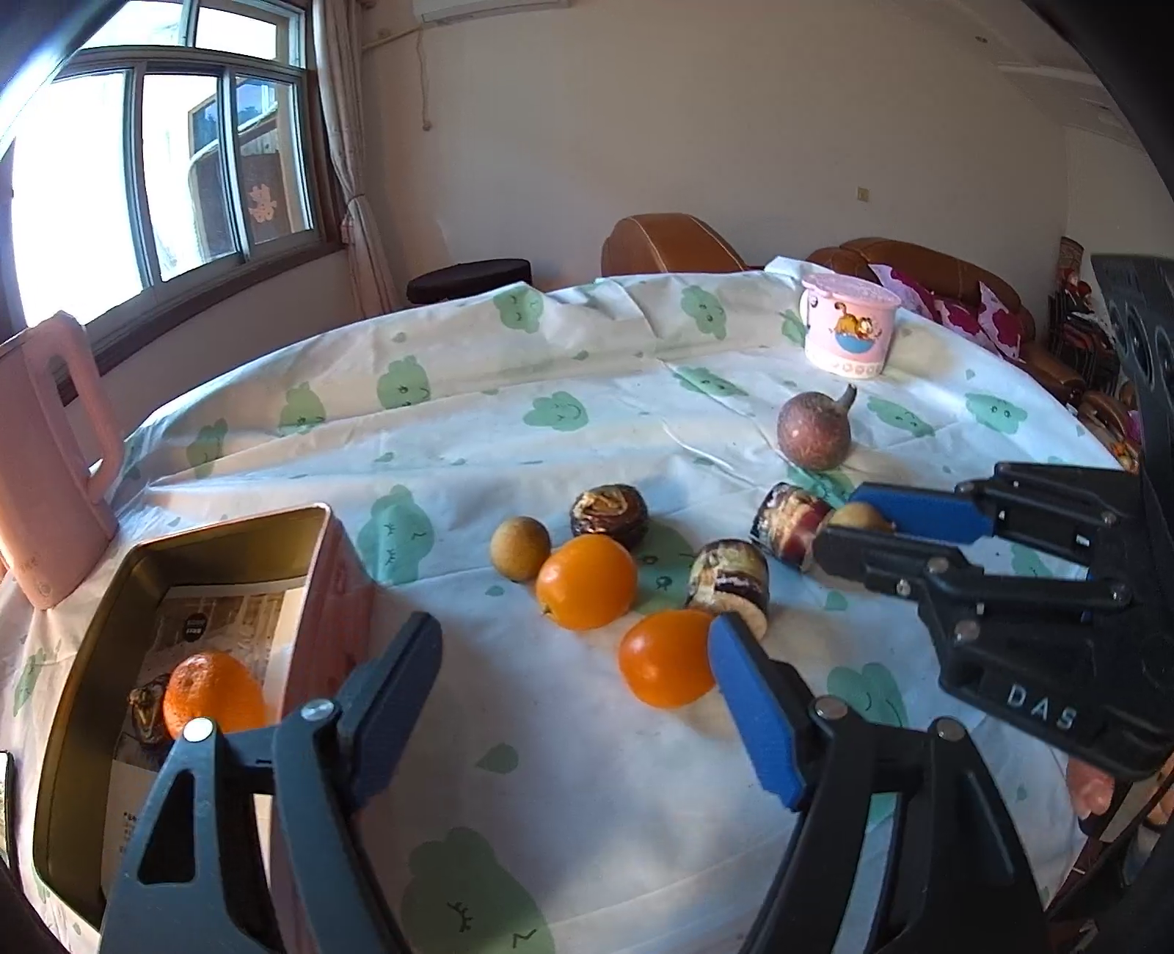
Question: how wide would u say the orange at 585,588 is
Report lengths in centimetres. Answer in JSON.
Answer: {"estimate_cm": 3.9}

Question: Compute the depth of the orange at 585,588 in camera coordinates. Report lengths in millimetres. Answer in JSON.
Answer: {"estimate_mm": 159}

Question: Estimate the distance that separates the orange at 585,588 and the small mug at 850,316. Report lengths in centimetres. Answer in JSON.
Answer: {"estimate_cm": 35.0}

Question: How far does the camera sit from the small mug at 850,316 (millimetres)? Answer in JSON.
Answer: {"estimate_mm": 320}

